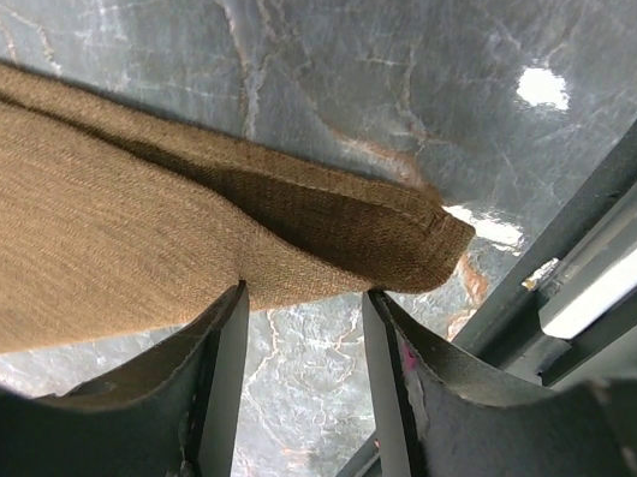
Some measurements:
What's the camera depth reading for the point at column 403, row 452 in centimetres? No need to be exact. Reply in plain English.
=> As far as I can tell, the point at column 403, row 452 is 9 centimetres from the camera.
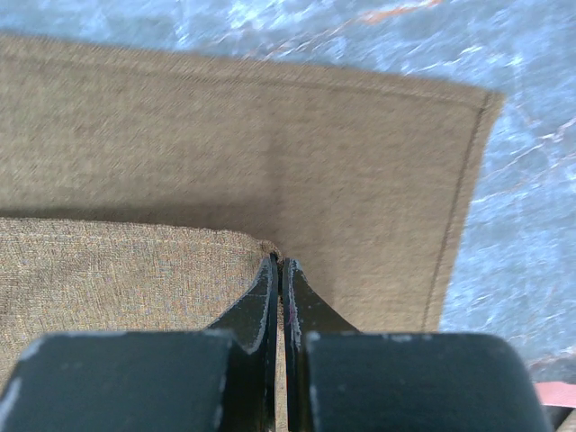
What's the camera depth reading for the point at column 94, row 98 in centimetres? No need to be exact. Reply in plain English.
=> As far as I can tell, the point at column 94, row 98 is 15 centimetres from the camera.
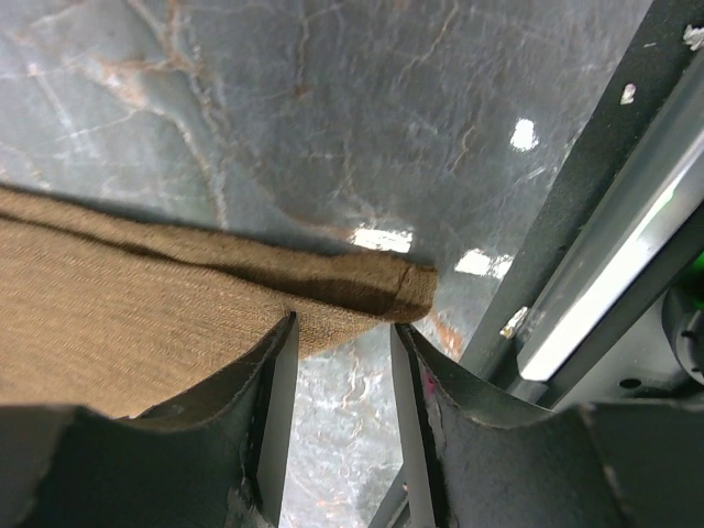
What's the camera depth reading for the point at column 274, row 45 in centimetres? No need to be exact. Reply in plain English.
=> As far as I can tell, the point at column 274, row 45 is 9 centimetres from the camera.
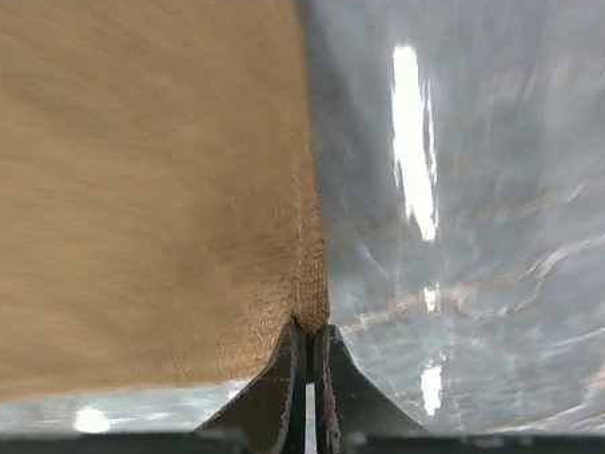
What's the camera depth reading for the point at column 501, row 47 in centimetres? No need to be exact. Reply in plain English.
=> As far as I can tell, the point at column 501, row 47 is 16 centimetres from the camera.
